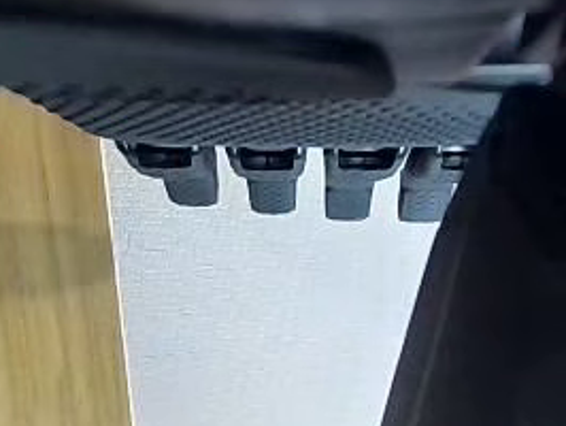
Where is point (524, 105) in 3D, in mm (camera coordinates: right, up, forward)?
(21, 9, 55)

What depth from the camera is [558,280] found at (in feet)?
0.16

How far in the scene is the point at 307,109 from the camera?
2.84 inches

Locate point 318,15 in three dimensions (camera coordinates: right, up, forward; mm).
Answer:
(3, 15, 52)

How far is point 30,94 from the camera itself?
75 millimetres

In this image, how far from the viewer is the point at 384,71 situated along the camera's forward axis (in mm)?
59

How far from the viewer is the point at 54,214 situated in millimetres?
183

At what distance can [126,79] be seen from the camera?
6.9cm

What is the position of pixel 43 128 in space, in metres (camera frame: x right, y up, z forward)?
(-0.065, 0.022, 0.181)

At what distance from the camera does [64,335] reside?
0.19 meters

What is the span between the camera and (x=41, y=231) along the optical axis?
0.18 m

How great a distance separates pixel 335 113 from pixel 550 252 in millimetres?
31

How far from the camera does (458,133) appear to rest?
71 millimetres
